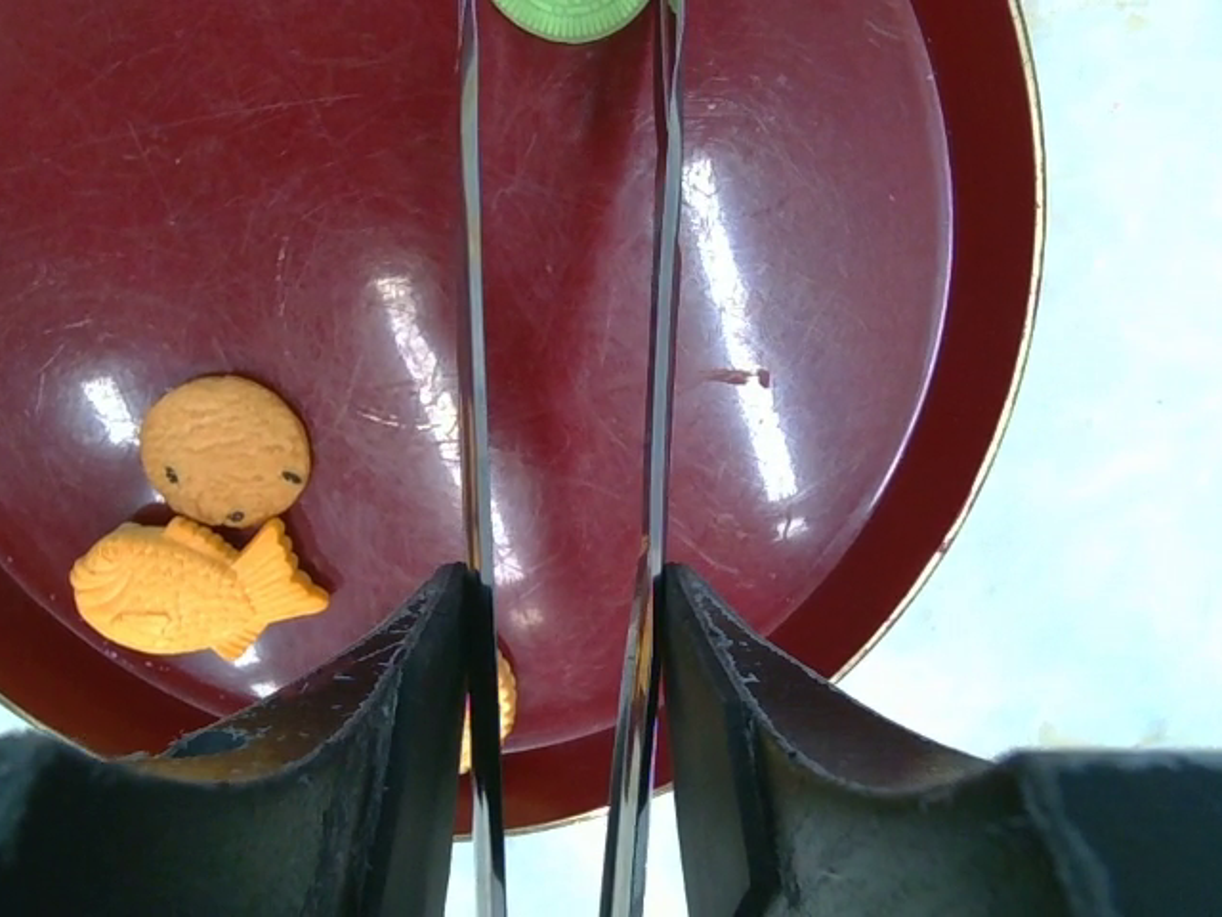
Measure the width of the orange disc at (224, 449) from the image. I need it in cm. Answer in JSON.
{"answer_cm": 4.3}

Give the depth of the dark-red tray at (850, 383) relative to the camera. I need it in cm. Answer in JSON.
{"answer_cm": 22.5}

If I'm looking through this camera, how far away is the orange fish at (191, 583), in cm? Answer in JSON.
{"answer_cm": 21.6}

